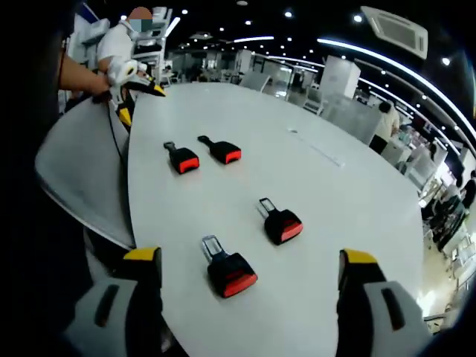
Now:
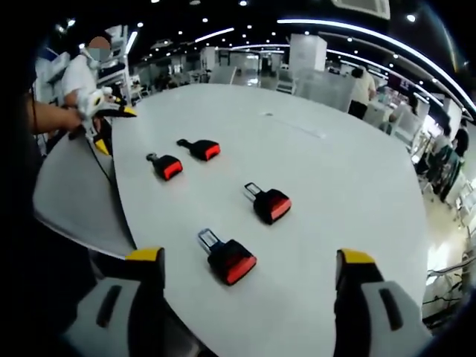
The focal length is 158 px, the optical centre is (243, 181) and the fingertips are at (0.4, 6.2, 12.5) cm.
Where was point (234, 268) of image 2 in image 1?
[233, 282]
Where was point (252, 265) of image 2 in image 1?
[252, 282]
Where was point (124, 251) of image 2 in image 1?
[120, 236]
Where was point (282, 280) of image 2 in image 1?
[278, 302]
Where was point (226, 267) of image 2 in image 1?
[225, 280]
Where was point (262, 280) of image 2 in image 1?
[258, 299]
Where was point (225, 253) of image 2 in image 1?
[227, 266]
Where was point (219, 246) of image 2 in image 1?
[221, 257]
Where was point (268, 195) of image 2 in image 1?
[281, 215]
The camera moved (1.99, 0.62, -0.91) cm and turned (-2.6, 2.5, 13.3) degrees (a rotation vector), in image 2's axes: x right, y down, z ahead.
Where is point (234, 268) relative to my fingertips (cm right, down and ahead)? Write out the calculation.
In image 1: (233, 282)
Lens distortion: too large to triangulate
Depth ≈ 16.7 cm
Right of the camera ≈ -1.1 cm
Down from the camera ≈ 10.3 cm
Offset = (right, down, depth) − fingertips = (-1.1, 10.3, 16.7) − (0.4, 6.2, 12.5) = (-1.5, 4.1, 4.2) cm
Between the fingers? no
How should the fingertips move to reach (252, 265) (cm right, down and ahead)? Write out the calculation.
In image 1: (252, 282)
Lens distortion: too large to triangulate
Depth ≈ 17.8 cm
Right of the camera ≈ 1.1 cm
Down from the camera ≈ 10.5 cm
Offset = (right, down, depth) − fingertips = (1.1, 10.5, 17.8) − (0.4, 6.2, 12.5) = (0.7, 4.3, 5.3) cm
Between the fingers? no
